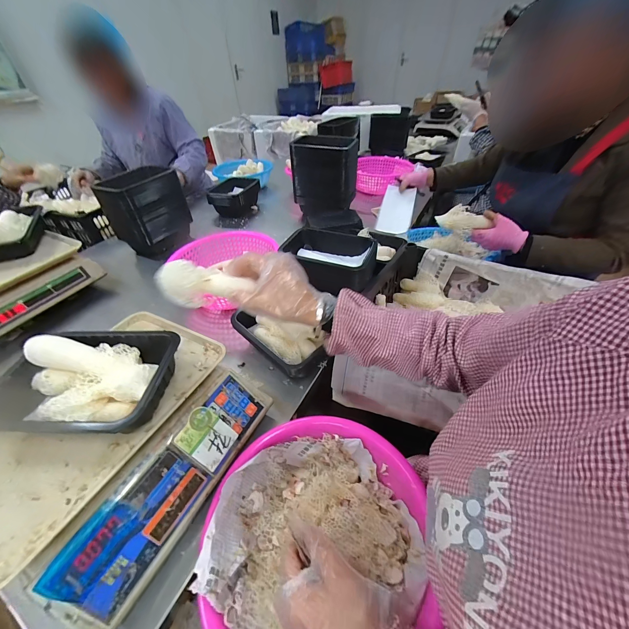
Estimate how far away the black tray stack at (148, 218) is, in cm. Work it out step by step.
Edges: (130, 170), (164, 259)
Actual size: about 31.7 cm
Size in the image = sqrt((164 - 130)^2 + (259 - 170)^2) = 95 px
Focal length: about 280 px
Distance = focal length * actual size / size in the image = 280 * 31.7 / 95 = 93.4 cm
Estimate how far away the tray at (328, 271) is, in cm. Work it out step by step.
Edges: (279, 249), (376, 266)
Actual size: about 25.4 cm
Size in the image = sqrt((376 - 279)^2 + (266 - 249)^2) = 98 px
Distance = focal length * actual size / size in the image = 280 * 25.4 / 98 = 72.6 cm
